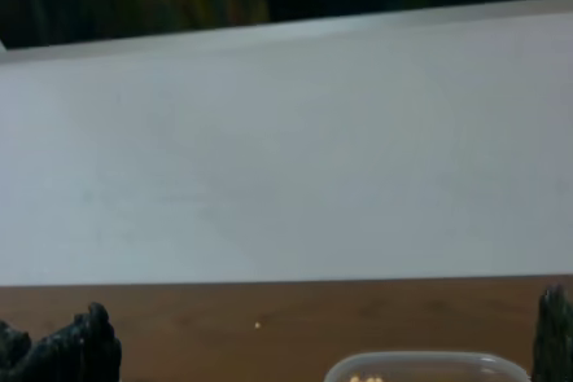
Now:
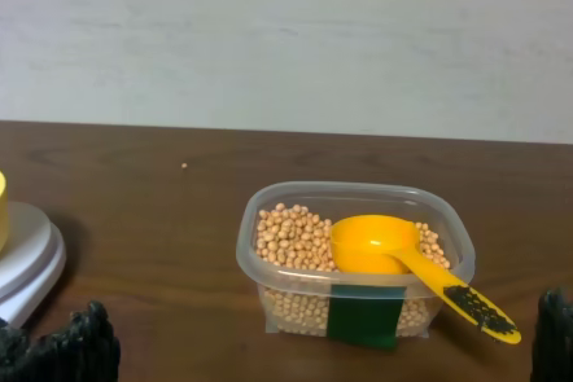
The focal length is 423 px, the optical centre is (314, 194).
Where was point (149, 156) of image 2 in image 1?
[225, 314]
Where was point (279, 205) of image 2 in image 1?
[353, 379]
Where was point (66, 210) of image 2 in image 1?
[152, 379]
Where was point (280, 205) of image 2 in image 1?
[355, 378]
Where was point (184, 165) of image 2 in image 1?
[258, 324]
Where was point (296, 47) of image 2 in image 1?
[355, 202]
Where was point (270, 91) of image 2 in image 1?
[334, 243]
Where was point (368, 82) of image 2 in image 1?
[428, 227]
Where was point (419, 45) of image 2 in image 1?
[473, 191]
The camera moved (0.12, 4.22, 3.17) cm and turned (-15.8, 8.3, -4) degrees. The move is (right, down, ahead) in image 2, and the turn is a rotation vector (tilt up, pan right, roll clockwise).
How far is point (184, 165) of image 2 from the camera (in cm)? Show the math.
Same point in image 1: (258, 324)
Lens distortion: small
Without the rotation = (258, 324) rotated by (15.8, -8.3, 4) degrees = (193, 199)
Disparity in y = 199 - 165 = 34 px
Pixels from centre = 199 - 194 = 5 px
Depth = (focal length * move down - pixels from centre * move ahead) / disparity = (423 * 4.22 - 5 * 3.17) / 34 = (1785.06 - 15.85) / 34 = 1769.21 / 34 = 52.0 cm
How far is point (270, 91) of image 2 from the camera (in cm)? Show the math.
Same point in image 1: (334, 243)
Lens distortion: small
Without the rotation = (334, 243) rotated by (15.8, -8.3, 4) degrees = (273, 125)
Disparity in y = 125 - 91 = 34 px
Pixels from centre = 125 - 194 = -69 px
Depth = (focal length * move down - pixels from centre * move ahead) / disparity = (423 * 4.22 - (-69) * 3.17) / 34 = (1785.06 - (-218.73)) / 34 = 2003.79 / 34 = 58.9 cm
